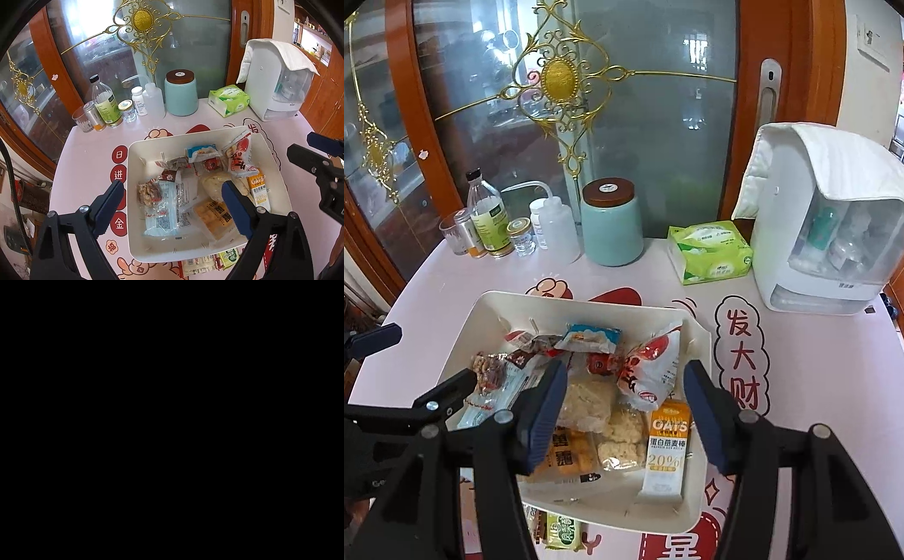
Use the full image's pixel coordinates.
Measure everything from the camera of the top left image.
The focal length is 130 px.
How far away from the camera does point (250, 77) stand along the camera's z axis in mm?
365

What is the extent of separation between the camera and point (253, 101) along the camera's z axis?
1.309ft

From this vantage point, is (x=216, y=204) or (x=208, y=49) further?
(x=208, y=49)

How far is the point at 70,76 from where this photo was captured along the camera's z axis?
13.24 inches

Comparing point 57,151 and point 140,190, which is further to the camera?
point 57,151

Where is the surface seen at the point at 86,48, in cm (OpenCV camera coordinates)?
(-28.3, -32.3, 28.0)

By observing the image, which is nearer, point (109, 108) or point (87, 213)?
point (87, 213)

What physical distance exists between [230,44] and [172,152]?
0.445 m

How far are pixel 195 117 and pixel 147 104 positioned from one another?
0.553 ft

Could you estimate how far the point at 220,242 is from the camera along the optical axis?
17.2cm

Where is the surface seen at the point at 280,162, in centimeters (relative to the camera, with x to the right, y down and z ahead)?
(34.2, 5.2, 30.6)

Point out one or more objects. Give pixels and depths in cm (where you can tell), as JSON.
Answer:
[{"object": "glass", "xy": [82, 121]}, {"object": "green packet", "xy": [229, 257]}, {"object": "teal jar", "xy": [182, 94], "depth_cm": 37.6}, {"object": "green tissue pack", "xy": [228, 100], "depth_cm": 38.8}, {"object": "blue packet", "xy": [202, 150], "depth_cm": 29.4}, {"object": "cloth", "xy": [287, 52]}]

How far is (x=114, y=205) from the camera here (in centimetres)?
8.7

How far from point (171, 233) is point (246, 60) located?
0.542m

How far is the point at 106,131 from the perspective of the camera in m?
0.448

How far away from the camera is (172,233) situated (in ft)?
0.722

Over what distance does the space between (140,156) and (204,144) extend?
160 mm

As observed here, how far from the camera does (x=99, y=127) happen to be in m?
0.440
